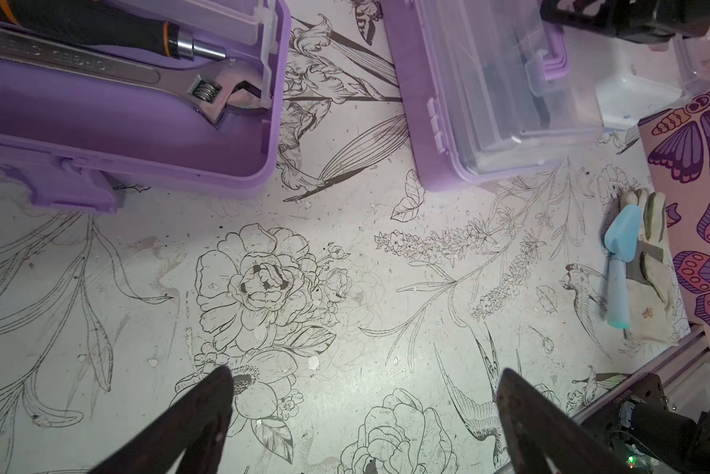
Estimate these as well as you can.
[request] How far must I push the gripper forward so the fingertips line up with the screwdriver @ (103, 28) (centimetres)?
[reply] 18
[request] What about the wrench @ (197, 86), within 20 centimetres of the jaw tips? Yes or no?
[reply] No
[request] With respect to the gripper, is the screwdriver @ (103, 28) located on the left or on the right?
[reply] left
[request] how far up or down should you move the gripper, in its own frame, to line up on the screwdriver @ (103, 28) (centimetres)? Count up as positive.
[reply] 13
